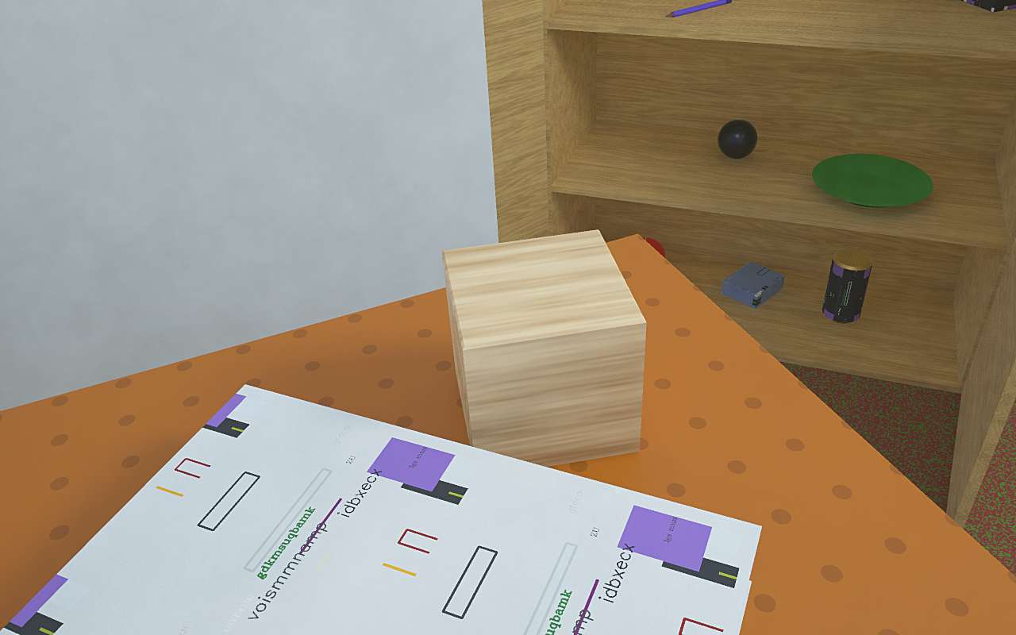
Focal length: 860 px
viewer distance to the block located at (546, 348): 280 mm
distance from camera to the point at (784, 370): 349 mm
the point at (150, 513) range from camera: 270 mm
